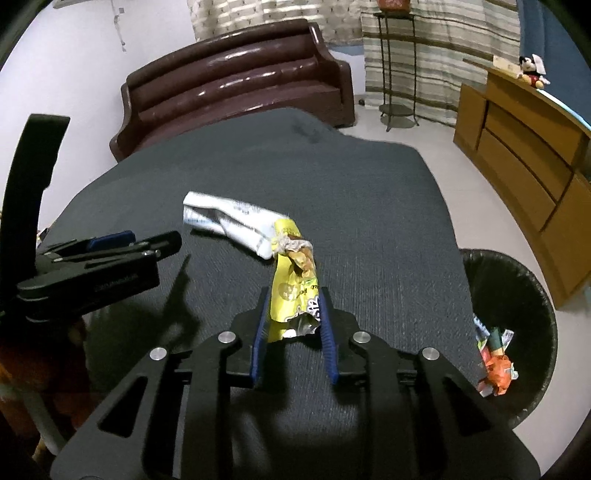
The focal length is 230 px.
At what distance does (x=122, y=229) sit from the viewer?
22.2 cm

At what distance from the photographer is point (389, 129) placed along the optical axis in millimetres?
1426

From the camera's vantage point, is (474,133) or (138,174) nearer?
(138,174)

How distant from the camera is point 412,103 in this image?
1395 millimetres

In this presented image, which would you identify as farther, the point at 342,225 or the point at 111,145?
the point at 111,145

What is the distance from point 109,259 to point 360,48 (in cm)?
220.9

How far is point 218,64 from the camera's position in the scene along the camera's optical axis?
136.7 centimetres

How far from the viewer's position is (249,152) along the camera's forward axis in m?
0.276

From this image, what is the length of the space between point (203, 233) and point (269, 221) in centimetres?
7.5

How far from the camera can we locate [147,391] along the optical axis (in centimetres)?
4.4

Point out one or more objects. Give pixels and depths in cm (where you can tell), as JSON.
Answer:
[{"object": "crumpled yellow wrapper", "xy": [294, 284], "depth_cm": 11.4}, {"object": "wooden cabinet", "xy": [525, 155]}, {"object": "brown sofa", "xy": [236, 85], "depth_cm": 145.4}, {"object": "dark grey cloth", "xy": [369, 229], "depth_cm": 16.1}, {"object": "folded white packet", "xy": [229, 222], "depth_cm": 16.2}, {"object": "black-lined bin", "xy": [517, 281]}]

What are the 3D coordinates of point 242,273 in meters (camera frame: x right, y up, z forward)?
(-0.037, -0.024, 0.155)

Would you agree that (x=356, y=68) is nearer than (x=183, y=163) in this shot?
No

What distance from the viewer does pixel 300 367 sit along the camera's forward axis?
0.360 ft

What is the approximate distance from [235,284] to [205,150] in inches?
11.22

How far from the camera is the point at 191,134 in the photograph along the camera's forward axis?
42.4cm

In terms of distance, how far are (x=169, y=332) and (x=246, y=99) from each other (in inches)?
66.55

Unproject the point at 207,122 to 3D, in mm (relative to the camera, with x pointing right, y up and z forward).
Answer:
(-575, 753, 1264)
